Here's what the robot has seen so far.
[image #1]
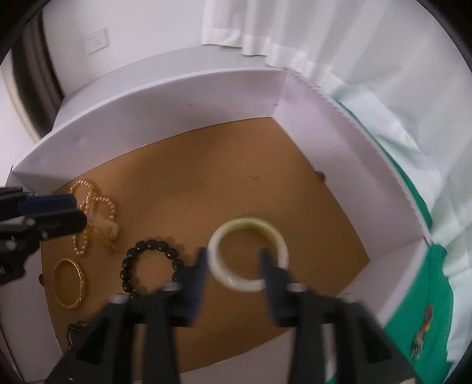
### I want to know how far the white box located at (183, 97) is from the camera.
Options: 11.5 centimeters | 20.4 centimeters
20.4 centimeters

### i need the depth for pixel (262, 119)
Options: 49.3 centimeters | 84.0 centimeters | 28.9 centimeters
28.9 centimeters

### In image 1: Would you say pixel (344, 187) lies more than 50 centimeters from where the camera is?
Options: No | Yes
No

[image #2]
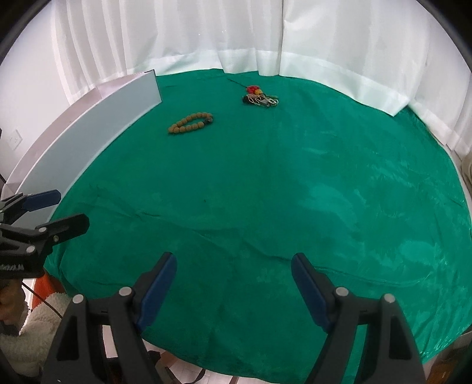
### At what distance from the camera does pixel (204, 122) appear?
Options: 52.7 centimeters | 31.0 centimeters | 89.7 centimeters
31.0 centimeters

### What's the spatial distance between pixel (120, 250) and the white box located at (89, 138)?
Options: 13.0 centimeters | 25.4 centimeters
25.4 centimeters

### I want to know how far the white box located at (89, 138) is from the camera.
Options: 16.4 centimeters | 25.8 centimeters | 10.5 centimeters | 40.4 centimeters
25.8 centimeters

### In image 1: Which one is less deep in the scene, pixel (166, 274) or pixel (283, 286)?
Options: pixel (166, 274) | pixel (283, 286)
pixel (283, 286)

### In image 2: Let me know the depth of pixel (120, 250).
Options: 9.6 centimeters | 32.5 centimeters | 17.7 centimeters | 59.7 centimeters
17.7 centimeters

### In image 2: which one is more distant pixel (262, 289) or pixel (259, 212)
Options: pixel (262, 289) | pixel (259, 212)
pixel (259, 212)

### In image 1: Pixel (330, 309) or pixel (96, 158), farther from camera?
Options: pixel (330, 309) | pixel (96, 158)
pixel (96, 158)

